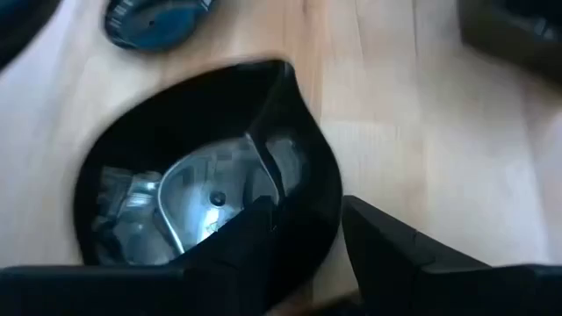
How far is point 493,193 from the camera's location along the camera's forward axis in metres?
0.114

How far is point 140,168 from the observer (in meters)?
0.113

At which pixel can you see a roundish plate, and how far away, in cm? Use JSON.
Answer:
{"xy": [212, 176], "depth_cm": 11.5}

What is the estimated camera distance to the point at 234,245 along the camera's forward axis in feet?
0.220

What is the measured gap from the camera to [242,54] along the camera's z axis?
13.8cm

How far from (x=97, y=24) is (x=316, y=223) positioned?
15.1cm

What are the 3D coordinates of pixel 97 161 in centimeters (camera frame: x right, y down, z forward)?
(-7.1, 0.0, 10.7)

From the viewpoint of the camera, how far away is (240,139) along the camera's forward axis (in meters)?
0.118

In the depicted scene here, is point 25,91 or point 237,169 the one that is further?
point 25,91

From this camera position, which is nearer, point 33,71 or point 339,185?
point 339,185

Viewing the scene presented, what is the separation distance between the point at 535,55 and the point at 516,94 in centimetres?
1.6

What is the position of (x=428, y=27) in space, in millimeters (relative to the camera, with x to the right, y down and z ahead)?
(71, -66, 139)

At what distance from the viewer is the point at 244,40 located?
141 millimetres

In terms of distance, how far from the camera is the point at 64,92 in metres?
0.136

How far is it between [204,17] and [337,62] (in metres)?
0.067

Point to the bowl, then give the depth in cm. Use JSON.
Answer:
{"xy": [255, 232], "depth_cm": 7.6}

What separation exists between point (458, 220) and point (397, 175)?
29 mm

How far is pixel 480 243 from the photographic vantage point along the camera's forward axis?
109 millimetres
